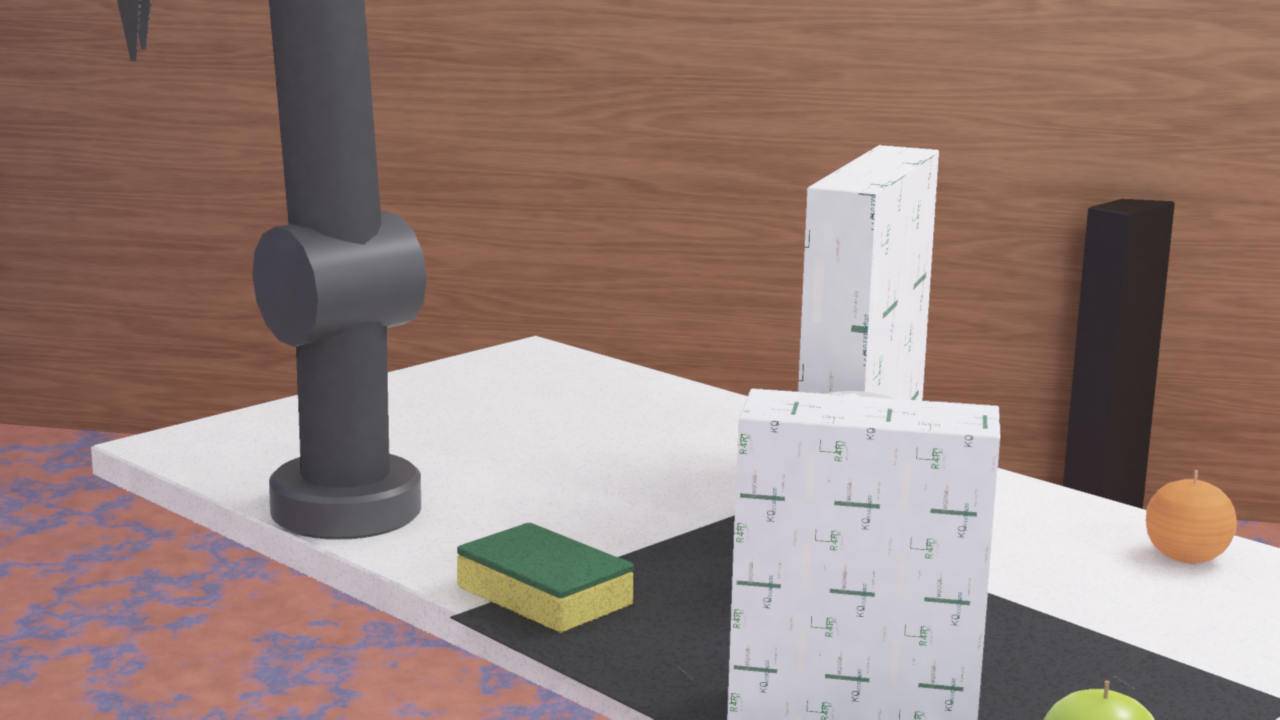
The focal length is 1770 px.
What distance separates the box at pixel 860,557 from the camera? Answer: Around 104 centimeters
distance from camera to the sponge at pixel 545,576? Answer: Around 123 centimeters
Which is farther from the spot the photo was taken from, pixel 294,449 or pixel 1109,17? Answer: Pixel 1109,17
